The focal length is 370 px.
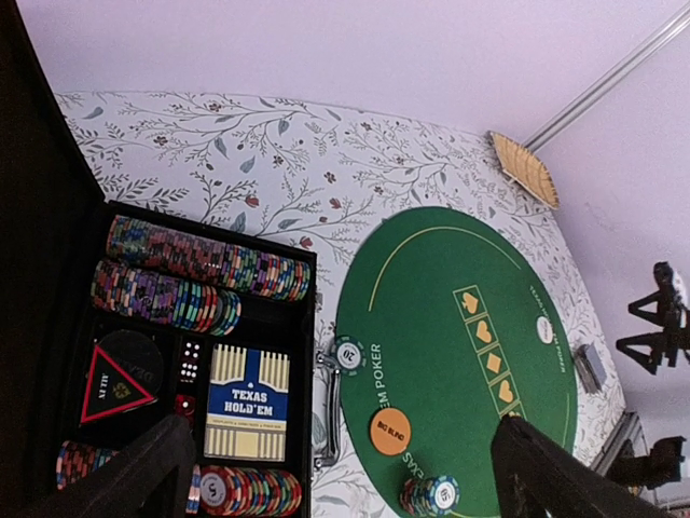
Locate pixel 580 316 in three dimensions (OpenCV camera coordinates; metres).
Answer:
(0.495, 0.129, 0.647)

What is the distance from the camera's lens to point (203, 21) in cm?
32.7

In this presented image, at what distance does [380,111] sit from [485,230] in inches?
10.46

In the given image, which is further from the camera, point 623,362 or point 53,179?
point 623,362

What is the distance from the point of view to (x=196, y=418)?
0.25 metres

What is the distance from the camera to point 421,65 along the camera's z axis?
506 mm

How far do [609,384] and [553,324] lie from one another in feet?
0.83

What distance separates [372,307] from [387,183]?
193 mm

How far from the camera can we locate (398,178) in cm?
52.7

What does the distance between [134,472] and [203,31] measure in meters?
0.42

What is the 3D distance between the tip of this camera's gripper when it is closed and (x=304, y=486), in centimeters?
20.6

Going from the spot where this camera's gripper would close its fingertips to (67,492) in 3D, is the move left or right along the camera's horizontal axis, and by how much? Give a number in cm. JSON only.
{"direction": "left", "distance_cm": 5.6}

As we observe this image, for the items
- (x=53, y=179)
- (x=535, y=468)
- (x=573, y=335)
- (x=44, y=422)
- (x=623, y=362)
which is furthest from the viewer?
(x=623, y=362)

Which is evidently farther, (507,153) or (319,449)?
(507,153)

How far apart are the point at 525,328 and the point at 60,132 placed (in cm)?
61.9

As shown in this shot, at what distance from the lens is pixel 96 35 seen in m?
0.28

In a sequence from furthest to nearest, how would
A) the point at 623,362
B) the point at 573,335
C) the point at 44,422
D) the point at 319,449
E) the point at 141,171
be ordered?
the point at 623,362
the point at 573,335
the point at 141,171
the point at 319,449
the point at 44,422

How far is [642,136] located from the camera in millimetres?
605

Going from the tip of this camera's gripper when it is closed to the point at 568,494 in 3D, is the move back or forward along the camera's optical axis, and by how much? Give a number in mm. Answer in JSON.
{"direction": "back", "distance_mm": 40}

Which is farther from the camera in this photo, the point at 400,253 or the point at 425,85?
the point at 425,85

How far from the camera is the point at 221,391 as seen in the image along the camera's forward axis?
0.26m

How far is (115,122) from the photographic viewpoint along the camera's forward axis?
13.43 inches

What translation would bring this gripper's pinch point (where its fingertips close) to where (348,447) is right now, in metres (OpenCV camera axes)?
(0.006, 0.130, 0.222)

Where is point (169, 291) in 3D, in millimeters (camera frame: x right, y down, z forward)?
(-131, 29, 258)

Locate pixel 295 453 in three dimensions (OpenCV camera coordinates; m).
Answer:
(-0.037, 0.160, 0.264)

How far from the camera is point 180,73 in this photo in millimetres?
380

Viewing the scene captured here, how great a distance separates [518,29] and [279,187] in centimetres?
45.8
